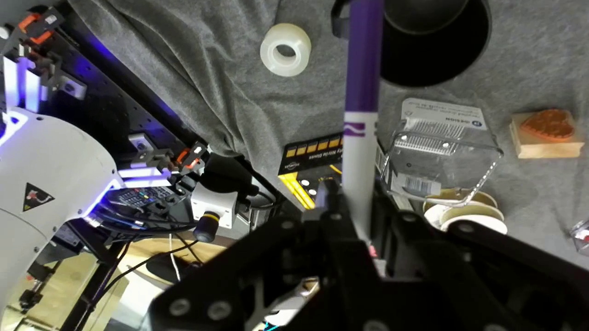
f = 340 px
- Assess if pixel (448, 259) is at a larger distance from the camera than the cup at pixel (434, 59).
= no
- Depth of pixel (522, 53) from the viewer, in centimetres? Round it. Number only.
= 33
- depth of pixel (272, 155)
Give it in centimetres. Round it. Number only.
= 52
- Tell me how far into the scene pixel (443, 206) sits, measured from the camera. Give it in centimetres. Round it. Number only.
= 49
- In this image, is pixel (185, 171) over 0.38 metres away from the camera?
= yes
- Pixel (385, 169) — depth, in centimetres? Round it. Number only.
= 43
